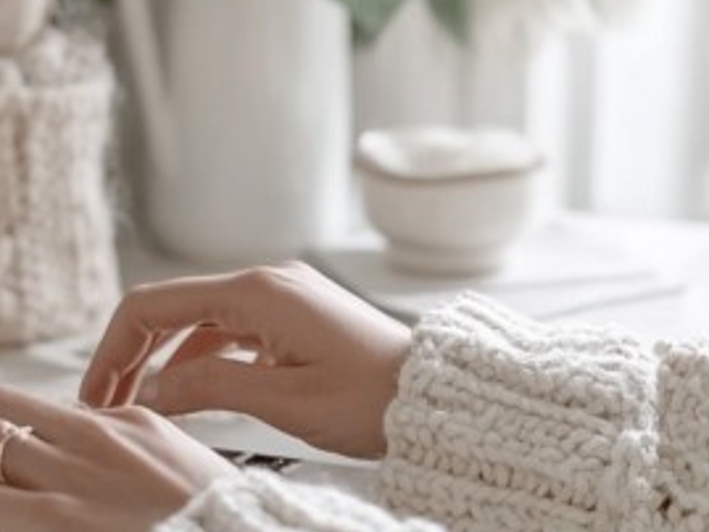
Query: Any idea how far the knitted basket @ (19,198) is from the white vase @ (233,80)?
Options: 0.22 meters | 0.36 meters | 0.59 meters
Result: 0.22 meters
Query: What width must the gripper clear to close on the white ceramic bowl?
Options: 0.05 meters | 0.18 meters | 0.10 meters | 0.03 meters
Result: 0.10 meters
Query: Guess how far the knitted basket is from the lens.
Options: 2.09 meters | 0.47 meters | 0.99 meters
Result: 2.09 meters
